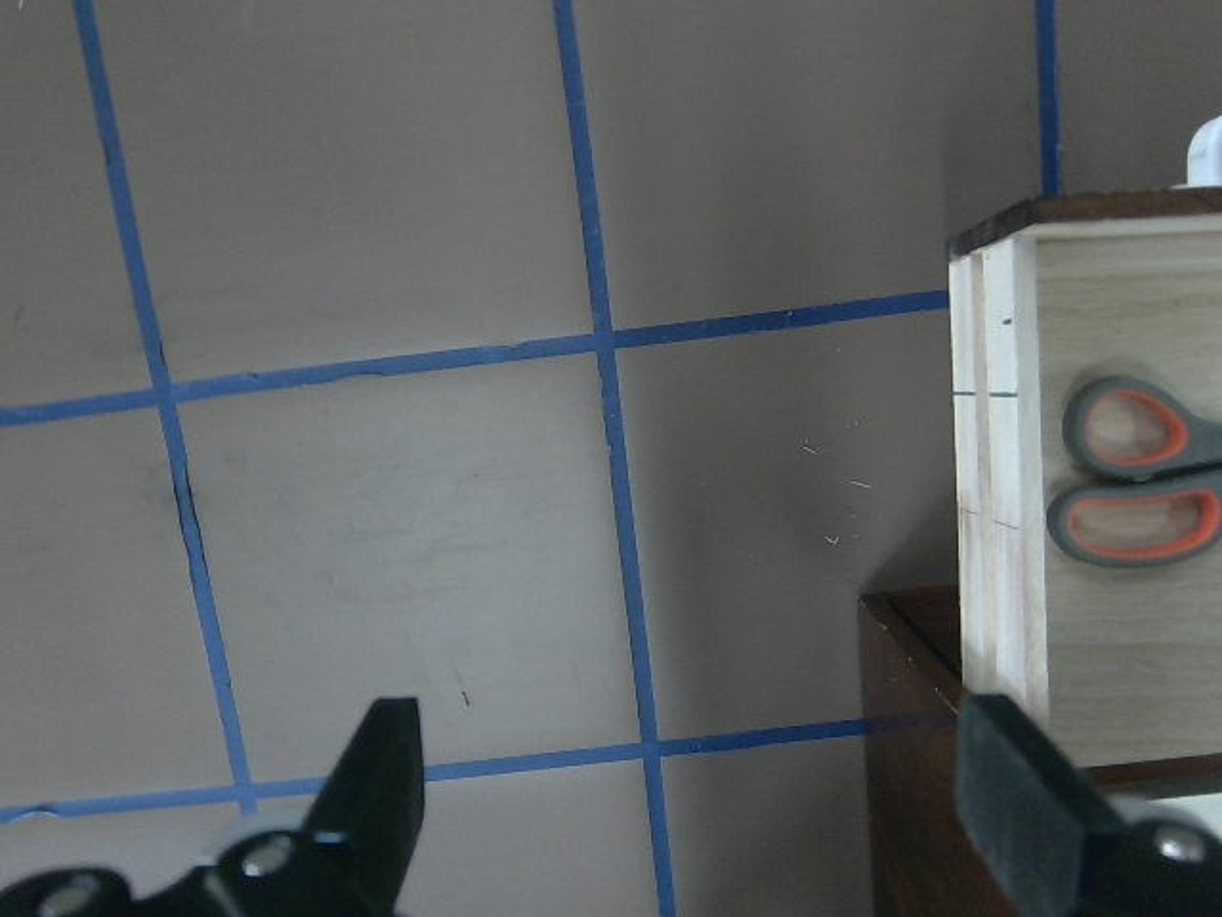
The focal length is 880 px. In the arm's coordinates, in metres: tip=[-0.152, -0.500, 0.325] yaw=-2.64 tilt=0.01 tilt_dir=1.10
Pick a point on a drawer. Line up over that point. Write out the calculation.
Drawer: pixel (993, 419)
Where the gripper would land: (643, 498)
Gap right in the image: about 0.136 m
Gap up in the image: about 0.052 m
Image right, in the arm's axes = (cos(yaw), sin(yaw)) = (cos(-2.64), sin(-2.64)) = (-0.877, -0.481)
Image up, in the arm's axes = (-sin(yaw), cos(yaw)) = (0.481, -0.877)
Move = gap right * image right + gap up * image up = 0.136 * (-0.877, -0.481) + 0.052 * (0.481, -0.877) = (-0.094, -0.111) m
Target = tip + move = (-0.152, -0.500) + (-0.094, -0.111) = (-0.246, -0.611) m
Length of the move = sqrt((-0.094)^2 + (-0.111)^2) = 0.145 m
Already lined up (within 0.02 m)? 0.145 >= 0.02, so no
